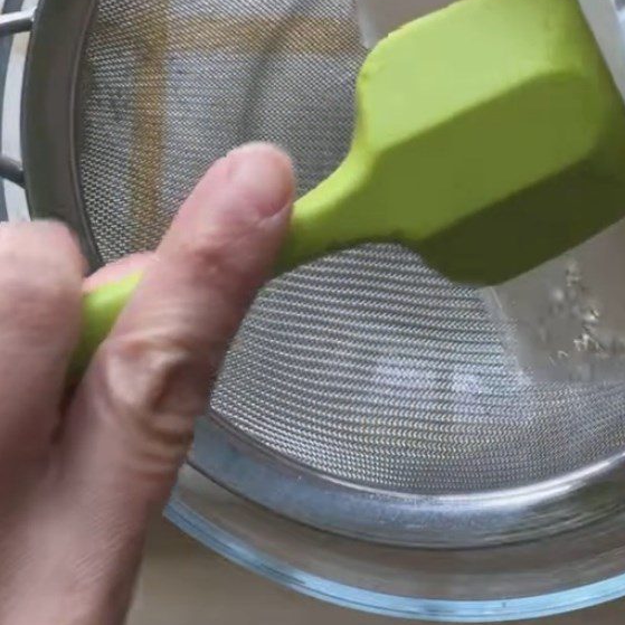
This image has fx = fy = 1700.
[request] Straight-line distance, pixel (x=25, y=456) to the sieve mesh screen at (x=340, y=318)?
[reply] My estimate is 18.9 cm.
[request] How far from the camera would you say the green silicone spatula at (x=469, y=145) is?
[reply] About 34.5 cm.
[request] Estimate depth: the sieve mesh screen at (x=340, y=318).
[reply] That's 49.3 cm.
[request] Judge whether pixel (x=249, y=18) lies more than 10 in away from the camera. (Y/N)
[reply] Y
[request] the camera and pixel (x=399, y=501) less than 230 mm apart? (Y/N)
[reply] N
